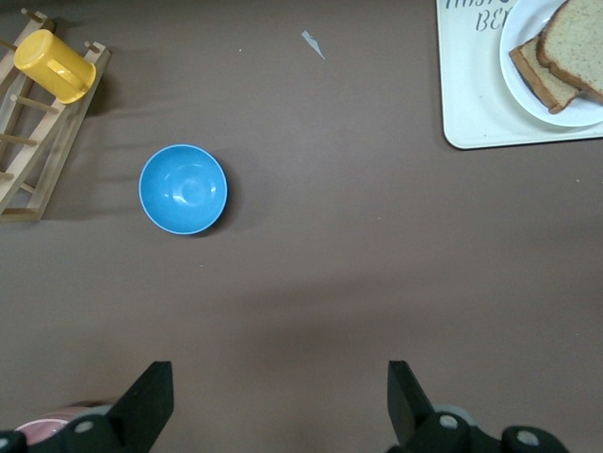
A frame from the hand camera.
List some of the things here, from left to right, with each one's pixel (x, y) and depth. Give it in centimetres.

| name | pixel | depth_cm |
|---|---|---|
| yellow mug | [42, 57] | 47.1 |
| wooden mug rack | [54, 137] | 58.0 |
| blue bowl | [183, 189] | 58.5 |
| white tray | [480, 110] | 57.1 |
| white plate | [527, 19] | 54.9 |
| bread slice | [555, 93] | 53.0 |
| bread slice | [571, 44] | 50.8 |

